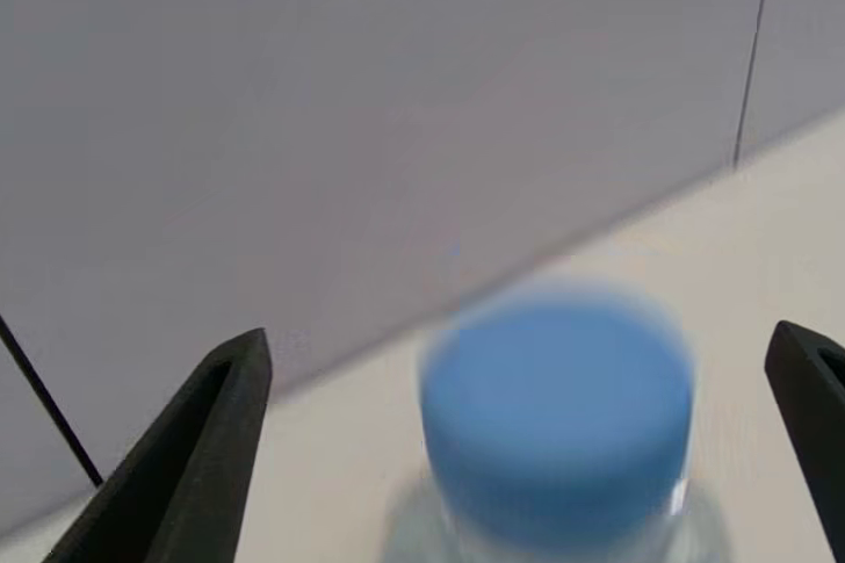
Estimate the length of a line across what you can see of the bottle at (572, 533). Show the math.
Real span ≈ 12.7 cm
Edges: (388, 536), (723, 532)
Apparent span = √((723 − 388)² + (536 − 532)²) = 335 px
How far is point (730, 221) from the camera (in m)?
0.445
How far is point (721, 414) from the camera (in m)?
0.326
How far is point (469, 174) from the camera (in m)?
0.350
